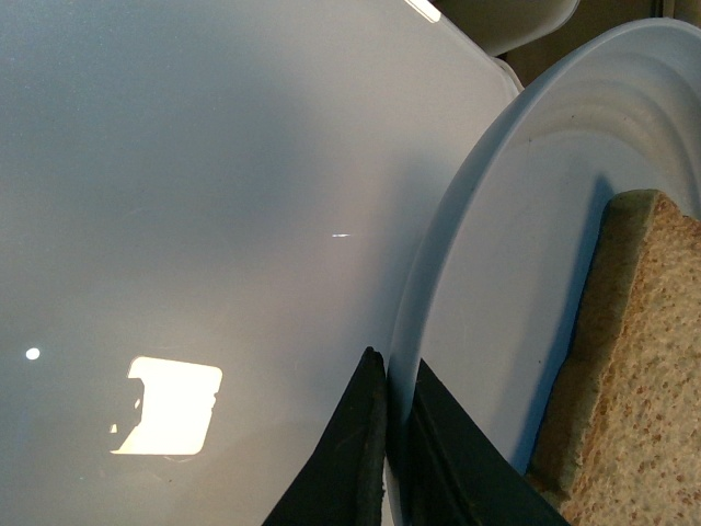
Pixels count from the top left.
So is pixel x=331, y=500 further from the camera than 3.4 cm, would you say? Yes.
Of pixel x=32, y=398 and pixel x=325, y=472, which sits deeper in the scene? Pixel x=32, y=398.
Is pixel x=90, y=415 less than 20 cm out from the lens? No.
